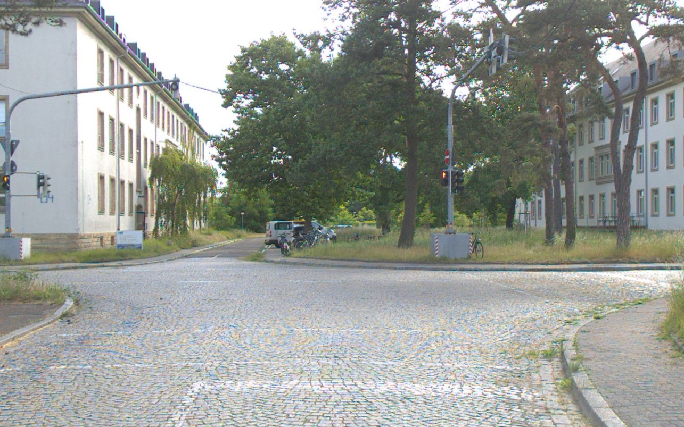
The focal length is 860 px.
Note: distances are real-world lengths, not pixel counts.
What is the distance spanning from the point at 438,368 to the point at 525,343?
2592 millimetres

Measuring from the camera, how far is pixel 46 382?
337 inches

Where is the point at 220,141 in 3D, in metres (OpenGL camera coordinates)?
(-7.49, 4.22, -53.04)

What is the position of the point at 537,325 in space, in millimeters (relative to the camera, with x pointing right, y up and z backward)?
(3054, -1668, -13358)

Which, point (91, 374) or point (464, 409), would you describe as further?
point (91, 374)

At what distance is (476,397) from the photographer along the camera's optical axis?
7.82 m

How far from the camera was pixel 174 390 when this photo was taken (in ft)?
26.0

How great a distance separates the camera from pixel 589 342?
35.4ft

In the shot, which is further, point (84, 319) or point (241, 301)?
point (241, 301)

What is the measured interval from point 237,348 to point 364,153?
27.0m

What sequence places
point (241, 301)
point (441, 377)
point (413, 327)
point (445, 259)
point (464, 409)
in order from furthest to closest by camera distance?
point (445, 259) > point (241, 301) > point (413, 327) > point (441, 377) > point (464, 409)

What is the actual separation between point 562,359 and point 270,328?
170 inches

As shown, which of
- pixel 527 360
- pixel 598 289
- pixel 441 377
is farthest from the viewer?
pixel 598 289

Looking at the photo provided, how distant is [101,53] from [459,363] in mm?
44193

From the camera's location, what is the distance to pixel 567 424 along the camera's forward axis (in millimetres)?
6963

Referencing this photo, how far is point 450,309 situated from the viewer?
15.5 m

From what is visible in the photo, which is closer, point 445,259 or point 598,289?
point 598,289

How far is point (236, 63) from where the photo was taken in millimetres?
54461

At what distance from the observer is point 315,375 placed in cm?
864

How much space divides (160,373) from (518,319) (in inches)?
273

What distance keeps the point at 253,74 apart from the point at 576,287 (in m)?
37.3

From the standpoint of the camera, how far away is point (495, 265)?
31.3 metres

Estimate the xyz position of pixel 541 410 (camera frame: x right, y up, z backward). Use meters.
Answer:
(1.72, -1.62, -7.39)
